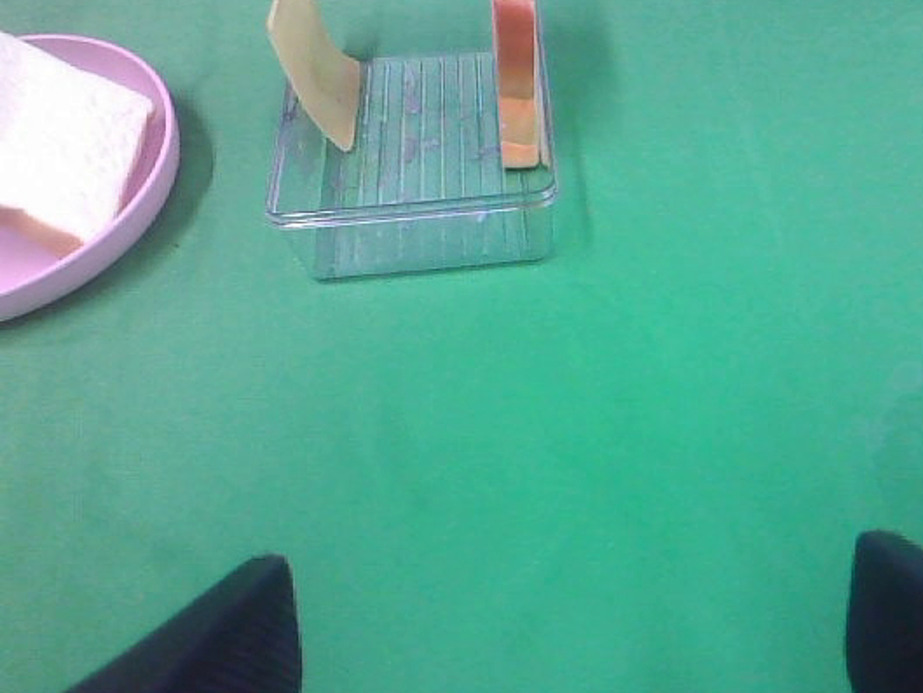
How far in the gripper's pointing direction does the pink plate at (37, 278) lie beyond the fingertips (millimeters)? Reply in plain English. The forward distance from the fingertips along the tool axis to the pink plate at (37, 278) is 296 millimeters.
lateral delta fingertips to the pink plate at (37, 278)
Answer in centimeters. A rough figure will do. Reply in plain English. To line the gripper up with the pink plate at (37, 278), it needs to move 23 centimeters left.
